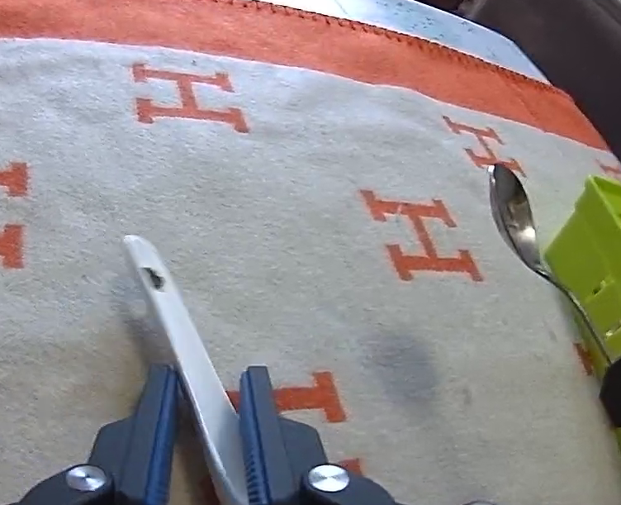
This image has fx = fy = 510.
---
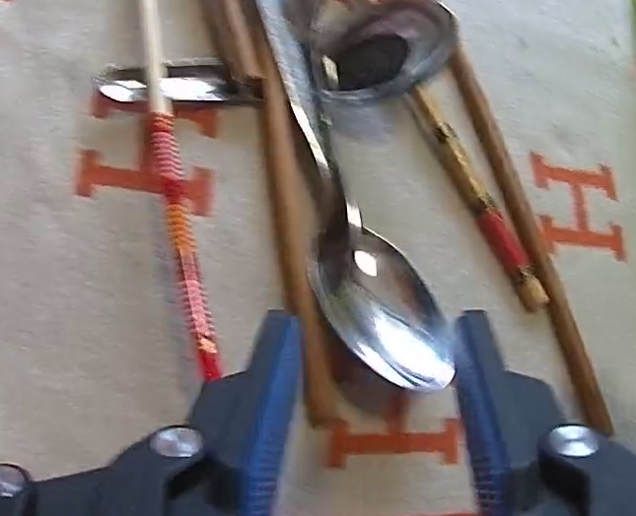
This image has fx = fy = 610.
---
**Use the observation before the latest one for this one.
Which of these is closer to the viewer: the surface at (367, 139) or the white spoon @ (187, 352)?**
the white spoon @ (187, 352)

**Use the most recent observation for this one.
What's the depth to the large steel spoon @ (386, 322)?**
approximately 18.4 cm

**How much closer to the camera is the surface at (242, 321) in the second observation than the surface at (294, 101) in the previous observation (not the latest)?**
4.1 cm

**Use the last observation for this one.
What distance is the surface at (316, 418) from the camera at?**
approximately 18.8 cm

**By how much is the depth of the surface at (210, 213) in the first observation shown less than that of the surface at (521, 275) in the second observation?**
4.9 cm

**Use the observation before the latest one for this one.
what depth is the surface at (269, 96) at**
approximately 22.6 cm

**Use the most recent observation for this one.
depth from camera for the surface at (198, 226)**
approximately 19.4 cm

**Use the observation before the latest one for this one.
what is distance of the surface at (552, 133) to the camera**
approximately 34.9 cm

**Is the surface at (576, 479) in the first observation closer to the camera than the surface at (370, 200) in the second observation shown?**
yes

